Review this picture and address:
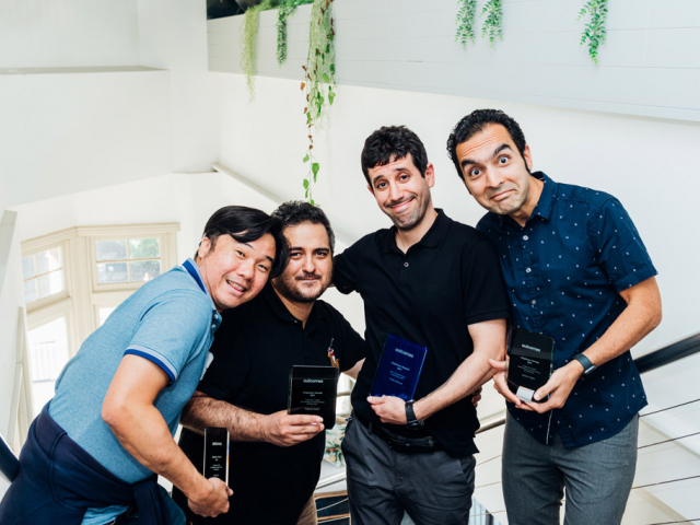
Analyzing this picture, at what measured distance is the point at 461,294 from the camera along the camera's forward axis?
185 centimetres

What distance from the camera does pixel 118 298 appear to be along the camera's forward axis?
9.07 meters

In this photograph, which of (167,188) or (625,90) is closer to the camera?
(625,90)

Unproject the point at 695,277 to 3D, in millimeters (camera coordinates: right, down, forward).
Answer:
(1164, 50, 2166)

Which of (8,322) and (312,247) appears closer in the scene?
(312,247)

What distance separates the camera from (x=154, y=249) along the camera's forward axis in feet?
30.5

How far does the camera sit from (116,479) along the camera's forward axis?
5.17 feet

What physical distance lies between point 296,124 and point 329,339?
356cm

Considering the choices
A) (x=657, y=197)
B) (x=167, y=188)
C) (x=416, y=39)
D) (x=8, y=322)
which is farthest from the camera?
(x=167, y=188)

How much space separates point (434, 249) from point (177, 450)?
0.91 m

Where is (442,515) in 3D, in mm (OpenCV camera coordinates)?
(274, 751, 1904)

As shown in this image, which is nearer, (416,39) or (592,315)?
(592,315)

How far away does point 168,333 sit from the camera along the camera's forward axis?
1.45 meters

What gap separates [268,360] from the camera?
77.0 inches

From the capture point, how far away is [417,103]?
146 inches

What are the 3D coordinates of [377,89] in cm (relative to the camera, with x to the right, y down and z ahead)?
(18, -109, 404)

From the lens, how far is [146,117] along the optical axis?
7.04m

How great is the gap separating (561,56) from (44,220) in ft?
24.7

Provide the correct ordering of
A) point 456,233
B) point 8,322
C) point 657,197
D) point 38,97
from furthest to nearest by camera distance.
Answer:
point 38,97 → point 8,322 → point 657,197 → point 456,233

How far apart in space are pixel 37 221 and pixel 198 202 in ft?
7.34

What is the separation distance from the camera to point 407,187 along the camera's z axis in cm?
194

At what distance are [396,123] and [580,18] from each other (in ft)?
5.81

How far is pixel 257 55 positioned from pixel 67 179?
2.33 m
